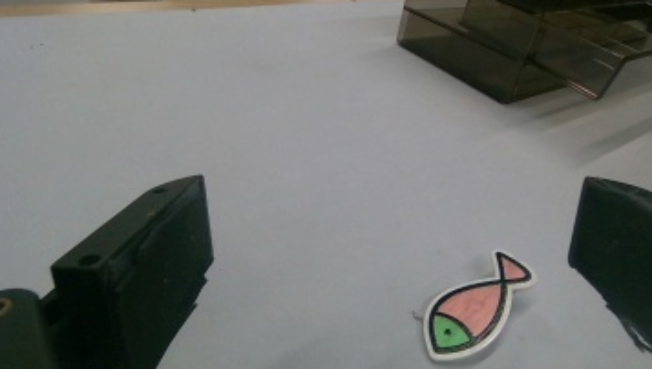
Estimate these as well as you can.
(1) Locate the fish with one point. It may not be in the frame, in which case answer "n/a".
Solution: <477, 302>
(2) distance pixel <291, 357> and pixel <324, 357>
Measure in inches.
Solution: Around 0.4 inches.
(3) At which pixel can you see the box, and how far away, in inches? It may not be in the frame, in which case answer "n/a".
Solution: <545, 30>, 10.5 inches
